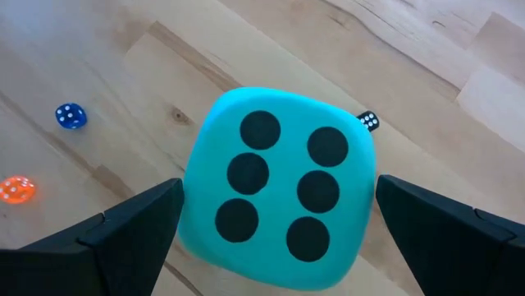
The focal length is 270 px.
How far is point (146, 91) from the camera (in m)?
0.201
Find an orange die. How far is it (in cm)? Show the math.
Location: (17, 187)
Endpoints: (17, 176), (17, 203)
Apparent size = 203 − 176 = 27 px
True size ≈ 1.8 cm
Depth = focal length × true size ÷ apparent size = 270 × 1.8 ÷ 27 = 18.0 cm
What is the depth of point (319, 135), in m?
0.108
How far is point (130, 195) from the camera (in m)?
0.187
